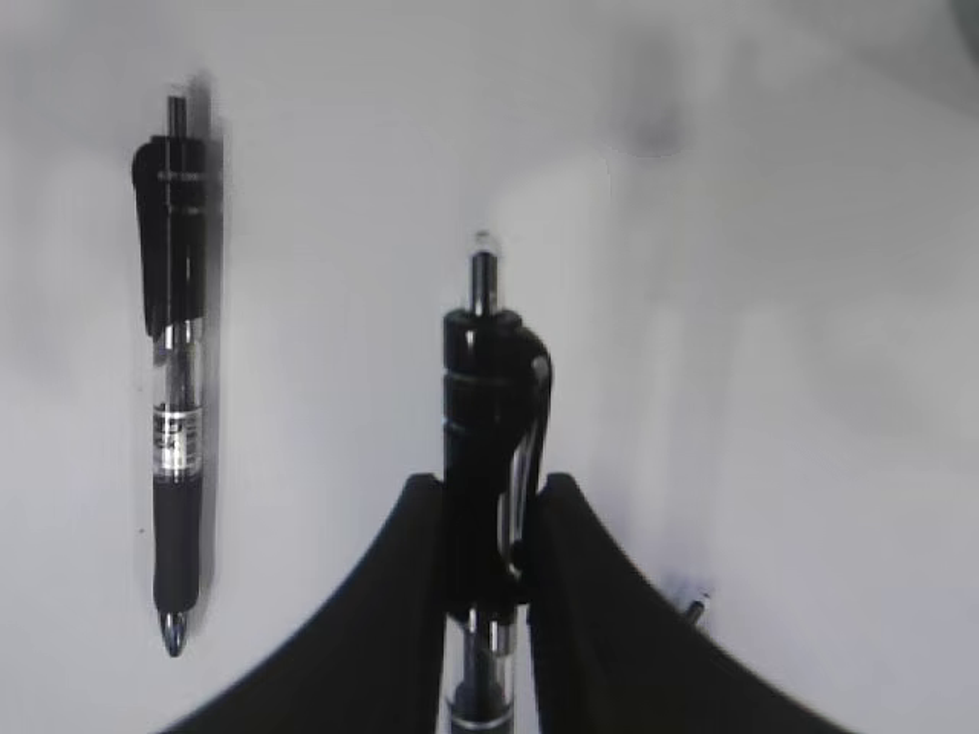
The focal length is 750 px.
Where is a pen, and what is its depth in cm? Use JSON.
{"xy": [169, 164], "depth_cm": 17.2}
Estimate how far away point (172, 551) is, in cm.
19.9
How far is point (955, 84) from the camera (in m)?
0.177
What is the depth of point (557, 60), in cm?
17.5
